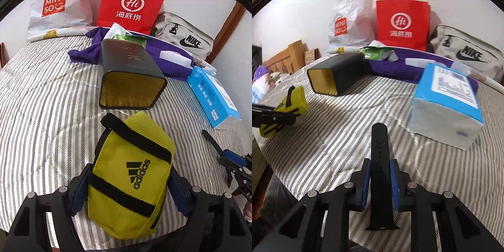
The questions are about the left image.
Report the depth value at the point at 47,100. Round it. 15 cm
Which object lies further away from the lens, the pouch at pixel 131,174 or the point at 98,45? the point at 98,45
